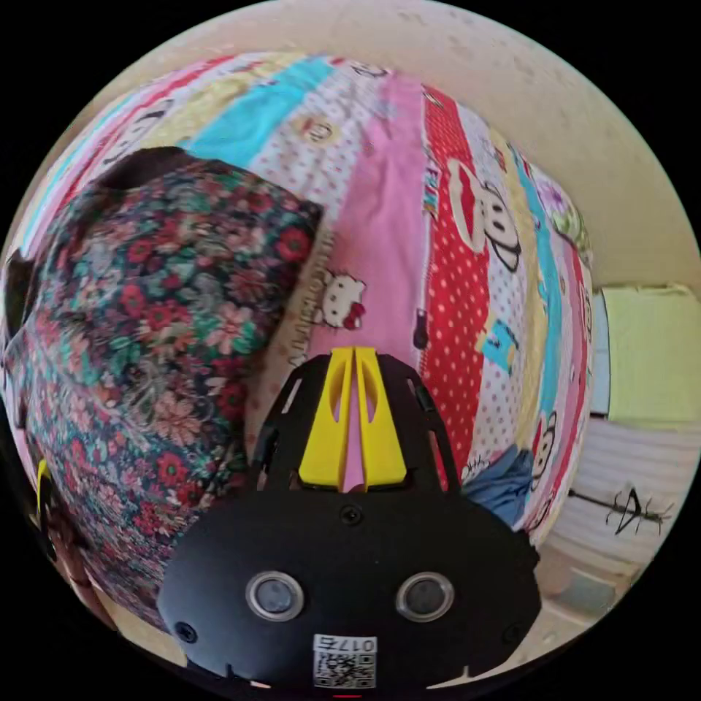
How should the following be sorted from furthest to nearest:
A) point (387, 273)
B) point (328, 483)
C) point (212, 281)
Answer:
point (387, 273) → point (212, 281) → point (328, 483)

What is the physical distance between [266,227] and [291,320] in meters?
0.089

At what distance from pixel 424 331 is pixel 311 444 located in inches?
6.94

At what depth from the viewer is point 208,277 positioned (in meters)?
0.132

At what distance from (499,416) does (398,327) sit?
19.9cm

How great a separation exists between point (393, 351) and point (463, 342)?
3.86 inches

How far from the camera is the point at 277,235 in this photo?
5.97 inches

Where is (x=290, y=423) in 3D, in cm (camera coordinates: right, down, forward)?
(-2.3, 2.7, 7.5)

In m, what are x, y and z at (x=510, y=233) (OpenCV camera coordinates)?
(0.285, -0.216, 0.252)

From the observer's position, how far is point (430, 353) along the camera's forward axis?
8.11 inches

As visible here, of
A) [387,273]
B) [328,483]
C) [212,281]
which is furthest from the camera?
[387,273]

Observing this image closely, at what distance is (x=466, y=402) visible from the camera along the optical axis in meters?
0.218

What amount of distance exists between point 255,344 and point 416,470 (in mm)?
135

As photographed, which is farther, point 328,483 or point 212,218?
point 212,218

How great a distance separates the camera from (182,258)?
125mm

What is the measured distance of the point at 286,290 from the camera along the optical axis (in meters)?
0.159

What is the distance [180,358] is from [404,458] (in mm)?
160

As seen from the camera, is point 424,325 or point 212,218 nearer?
point 212,218

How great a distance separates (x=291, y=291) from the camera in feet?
0.536

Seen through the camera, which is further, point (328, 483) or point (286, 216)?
point (286, 216)

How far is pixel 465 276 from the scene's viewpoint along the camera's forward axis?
226 mm

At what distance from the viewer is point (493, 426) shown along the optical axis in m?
0.230

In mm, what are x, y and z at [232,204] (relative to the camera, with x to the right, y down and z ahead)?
(-109, -142, 140)
